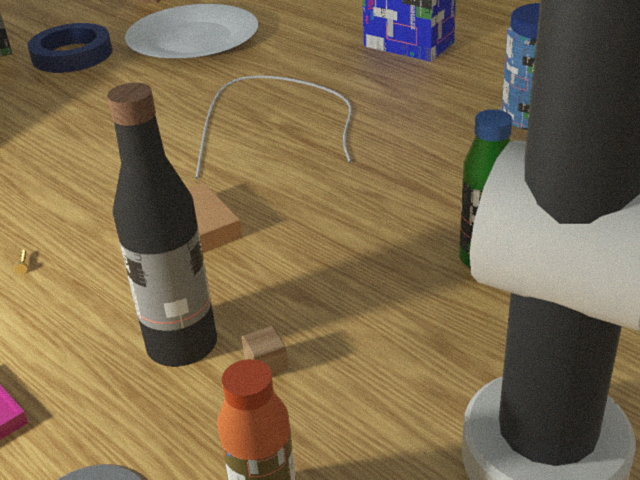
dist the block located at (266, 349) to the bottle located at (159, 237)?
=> 12.4 centimetres
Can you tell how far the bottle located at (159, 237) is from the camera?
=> 62.6 centimetres
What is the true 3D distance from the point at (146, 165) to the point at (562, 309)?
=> 29.8 centimetres
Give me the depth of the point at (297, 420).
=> 65.0 centimetres
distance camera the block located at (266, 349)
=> 67.4 centimetres
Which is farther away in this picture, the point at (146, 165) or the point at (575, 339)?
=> the point at (146, 165)
